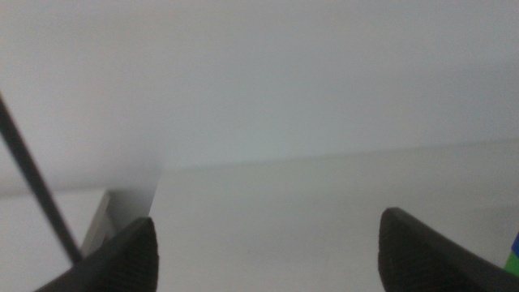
Prompt: How far ahead, along the approach direction, is the thin dark rod at (x=36, y=191) from the gripper fingers?
Response: 9.9 in

Prompt: Determine the left-right offset of the thin dark rod at (x=36, y=191) from the fingertips.
Response: Left by 9.5 in

